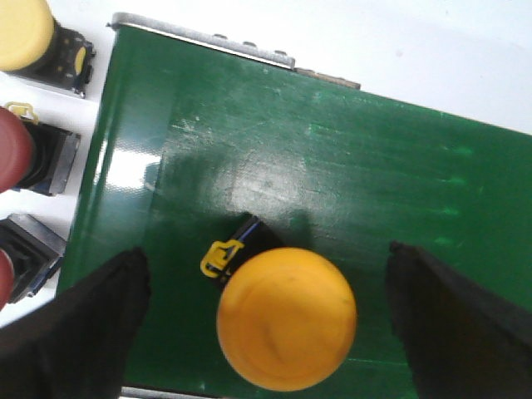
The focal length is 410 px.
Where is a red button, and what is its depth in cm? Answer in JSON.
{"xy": [6, 266], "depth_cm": 16.7}
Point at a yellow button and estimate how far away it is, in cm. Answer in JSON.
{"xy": [287, 319], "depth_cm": 13.1}
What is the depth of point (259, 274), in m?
0.132
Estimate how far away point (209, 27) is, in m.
0.249
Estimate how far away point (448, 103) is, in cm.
27.5
